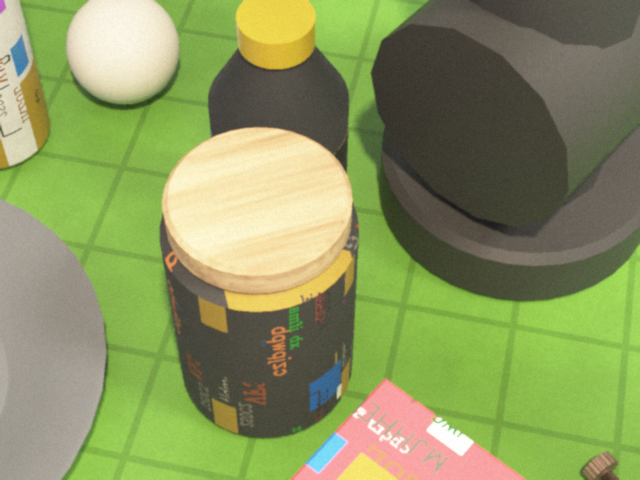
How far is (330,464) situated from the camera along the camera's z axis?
0.941ft

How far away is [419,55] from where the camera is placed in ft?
1.594

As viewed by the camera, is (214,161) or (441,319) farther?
(441,319)

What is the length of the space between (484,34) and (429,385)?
0.159 m

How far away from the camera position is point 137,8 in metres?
0.593

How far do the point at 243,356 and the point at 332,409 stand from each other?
74mm

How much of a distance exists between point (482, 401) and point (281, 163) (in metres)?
0.152

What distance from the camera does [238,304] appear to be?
43.1 centimetres

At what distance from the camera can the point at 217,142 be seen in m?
0.452

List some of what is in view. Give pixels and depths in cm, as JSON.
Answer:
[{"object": "ball", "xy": [122, 49], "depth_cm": 58.6}]

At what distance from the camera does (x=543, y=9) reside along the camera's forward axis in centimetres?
45.3

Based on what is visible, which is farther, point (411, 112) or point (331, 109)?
point (411, 112)

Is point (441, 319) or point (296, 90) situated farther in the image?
point (441, 319)

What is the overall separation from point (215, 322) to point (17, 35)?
0.627 feet

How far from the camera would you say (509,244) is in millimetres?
533

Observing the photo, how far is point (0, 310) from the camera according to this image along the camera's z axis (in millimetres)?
545

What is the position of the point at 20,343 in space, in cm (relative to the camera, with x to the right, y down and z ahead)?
(-13.2, 4.6, 53.4)

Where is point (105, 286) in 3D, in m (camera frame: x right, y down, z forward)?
(-0.099, 0.022, 0.561)
